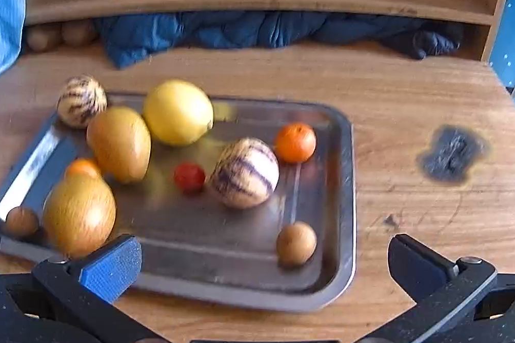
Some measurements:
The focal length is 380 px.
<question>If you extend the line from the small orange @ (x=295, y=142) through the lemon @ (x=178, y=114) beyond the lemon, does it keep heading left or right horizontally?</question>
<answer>Left</answer>
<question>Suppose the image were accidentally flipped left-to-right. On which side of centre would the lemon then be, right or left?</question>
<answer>Right</answer>
